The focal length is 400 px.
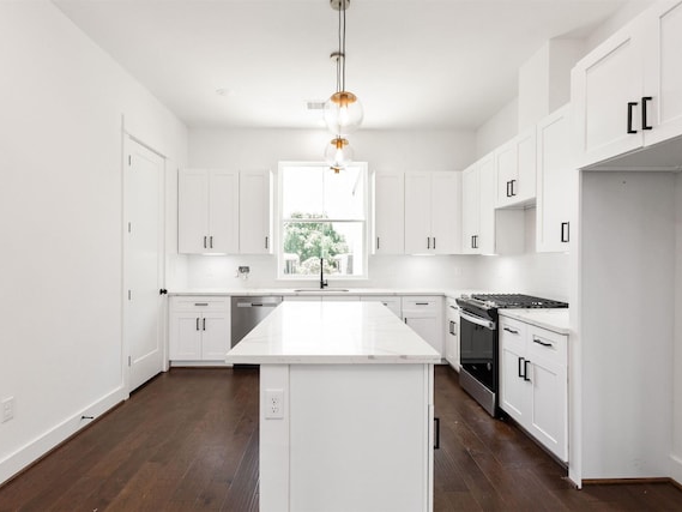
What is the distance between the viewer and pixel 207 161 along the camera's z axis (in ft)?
17.6

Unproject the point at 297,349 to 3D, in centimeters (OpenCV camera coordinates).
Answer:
(-19, 40, 173)

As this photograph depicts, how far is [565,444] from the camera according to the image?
2451 mm

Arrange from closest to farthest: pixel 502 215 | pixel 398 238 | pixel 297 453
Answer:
pixel 297 453, pixel 502 215, pixel 398 238

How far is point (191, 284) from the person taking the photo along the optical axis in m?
5.35

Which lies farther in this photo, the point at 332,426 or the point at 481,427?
the point at 481,427

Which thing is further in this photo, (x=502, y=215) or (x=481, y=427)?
(x=502, y=215)

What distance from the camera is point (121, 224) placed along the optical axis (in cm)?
363

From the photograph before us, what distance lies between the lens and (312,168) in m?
5.45

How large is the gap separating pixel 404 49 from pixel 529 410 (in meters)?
2.95

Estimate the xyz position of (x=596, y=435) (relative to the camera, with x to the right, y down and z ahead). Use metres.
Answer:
(1.49, 1.05, 2.38)

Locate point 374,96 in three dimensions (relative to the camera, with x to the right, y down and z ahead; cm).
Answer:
(35, -170, 429)

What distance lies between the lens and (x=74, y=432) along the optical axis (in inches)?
115

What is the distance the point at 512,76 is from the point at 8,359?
4.54 m

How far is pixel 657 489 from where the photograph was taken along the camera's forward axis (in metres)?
2.33

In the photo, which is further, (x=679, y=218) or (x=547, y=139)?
(x=547, y=139)

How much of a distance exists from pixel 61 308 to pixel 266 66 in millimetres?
2603

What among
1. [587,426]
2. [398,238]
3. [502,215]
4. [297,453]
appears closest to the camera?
[297,453]

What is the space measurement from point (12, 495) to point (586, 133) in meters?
3.79

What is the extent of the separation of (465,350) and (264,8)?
3.42 metres

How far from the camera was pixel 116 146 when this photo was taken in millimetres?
3554

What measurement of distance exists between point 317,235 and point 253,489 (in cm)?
359

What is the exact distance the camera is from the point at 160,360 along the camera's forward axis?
4558 millimetres
